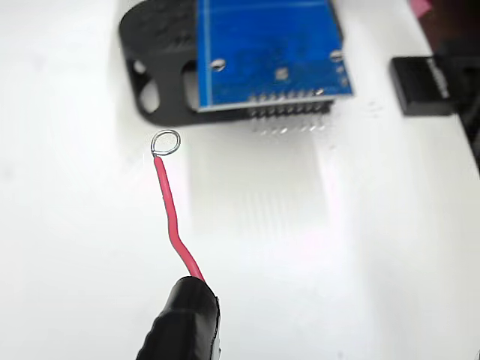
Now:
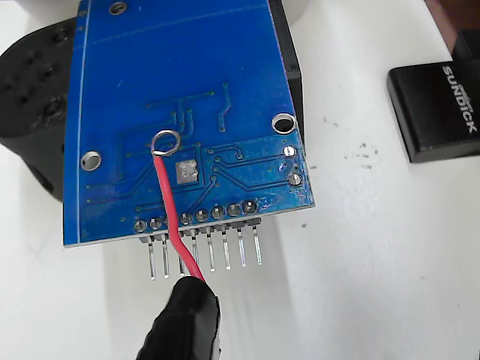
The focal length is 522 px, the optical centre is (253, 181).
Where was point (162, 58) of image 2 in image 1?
[261, 18]
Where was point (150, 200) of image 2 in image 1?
[259, 86]
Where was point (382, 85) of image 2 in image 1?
[385, 70]
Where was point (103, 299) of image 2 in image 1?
[191, 179]
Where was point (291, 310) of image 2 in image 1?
[326, 190]
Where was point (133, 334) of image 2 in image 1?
[214, 201]
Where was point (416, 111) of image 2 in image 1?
[409, 81]
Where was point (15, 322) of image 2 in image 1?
[114, 195]
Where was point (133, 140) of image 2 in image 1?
[246, 57]
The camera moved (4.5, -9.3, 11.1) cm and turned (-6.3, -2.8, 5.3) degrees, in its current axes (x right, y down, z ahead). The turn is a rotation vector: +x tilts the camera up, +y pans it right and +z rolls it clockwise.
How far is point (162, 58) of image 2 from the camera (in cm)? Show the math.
In image 1: (261, 18)
Lens distortion: too large to triangulate
Estimated depth ≈ 20.1 cm
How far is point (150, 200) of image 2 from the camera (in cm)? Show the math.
In image 1: (259, 86)
Lens distortion: small
Without the rotation = (259, 86) rotated by (6.3, 2.8, -5.3) degrees = (273, 24)
Disparity in y = 24 − 200 = -176 px
Pixels from centre = 24 − 181 = -157 px
Depth = (focal length × move down − pixels from centre × move ahead) ÷ disparity = (522 × (-9.3) − (-157) × 11.1) ÷ (-176) = (-4854.6 − (-1742.7)) ÷ (-176) = -3111.9 ÷ (-176) = 17.7 cm
